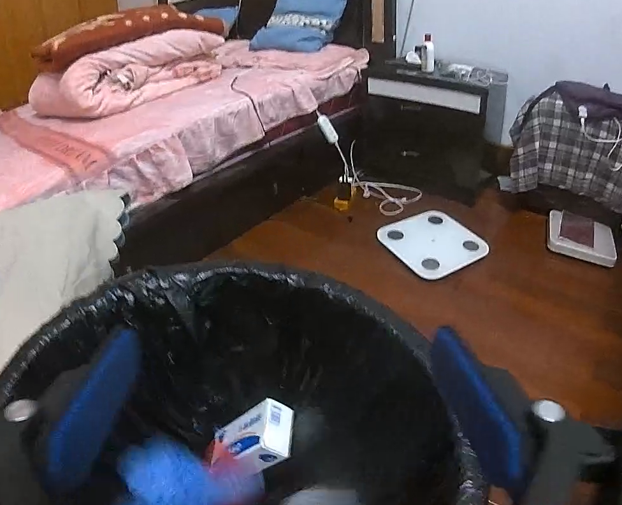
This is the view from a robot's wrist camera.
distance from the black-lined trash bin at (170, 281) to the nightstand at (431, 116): 48.7 in
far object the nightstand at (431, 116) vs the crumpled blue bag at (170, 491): The nightstand
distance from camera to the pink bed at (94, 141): 36.9 in
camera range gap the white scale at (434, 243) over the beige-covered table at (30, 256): 31.4 in
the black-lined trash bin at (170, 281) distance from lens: 12.3 in
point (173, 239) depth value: 43.0 in
